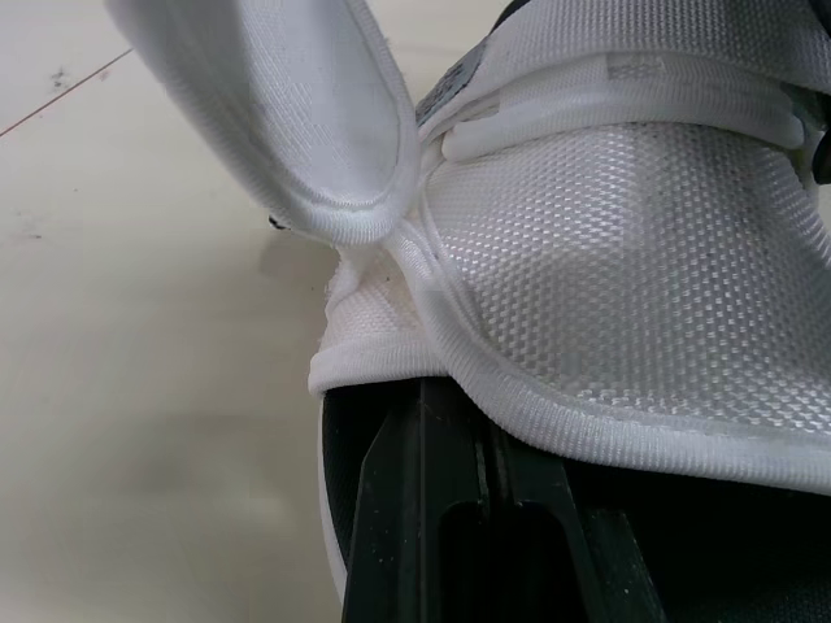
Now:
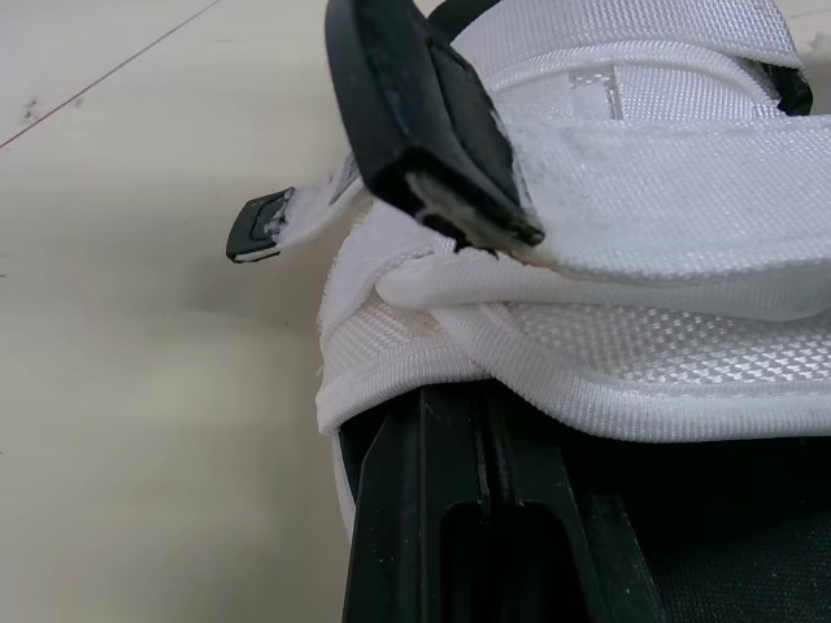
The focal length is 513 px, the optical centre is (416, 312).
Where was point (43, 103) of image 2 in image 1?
[70, 74]
